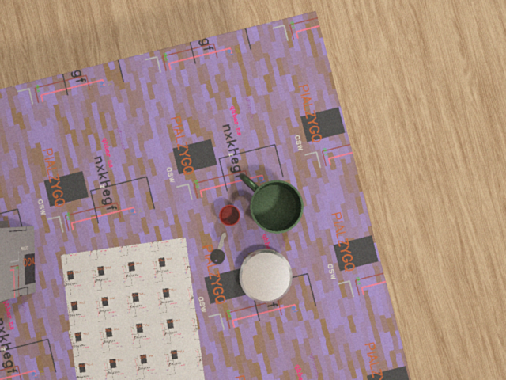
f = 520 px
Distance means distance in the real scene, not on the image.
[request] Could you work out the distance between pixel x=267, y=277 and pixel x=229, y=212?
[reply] 12.4 centimetres
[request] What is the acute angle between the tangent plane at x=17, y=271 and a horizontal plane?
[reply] 78°
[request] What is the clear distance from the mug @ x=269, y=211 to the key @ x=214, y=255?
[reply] 5.2 centimetres
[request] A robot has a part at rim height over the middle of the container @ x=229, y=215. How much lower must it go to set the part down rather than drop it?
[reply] 3.6 centimetres
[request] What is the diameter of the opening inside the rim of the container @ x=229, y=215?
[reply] 3.0 centimetres
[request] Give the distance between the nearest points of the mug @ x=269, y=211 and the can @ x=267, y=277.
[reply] 3.1 centimetres
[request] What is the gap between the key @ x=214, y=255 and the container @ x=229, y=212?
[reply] 1.5 centimetres
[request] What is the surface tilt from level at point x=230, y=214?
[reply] 0°
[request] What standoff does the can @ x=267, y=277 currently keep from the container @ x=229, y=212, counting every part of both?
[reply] 5.5 centimetres
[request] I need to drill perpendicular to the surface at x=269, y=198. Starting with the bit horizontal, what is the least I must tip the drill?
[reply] 90°
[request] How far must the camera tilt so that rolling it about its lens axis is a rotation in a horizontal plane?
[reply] 2°
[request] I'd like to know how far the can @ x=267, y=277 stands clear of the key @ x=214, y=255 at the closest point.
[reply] 3.0 centimetres
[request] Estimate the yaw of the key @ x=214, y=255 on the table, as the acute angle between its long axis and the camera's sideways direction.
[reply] 82°
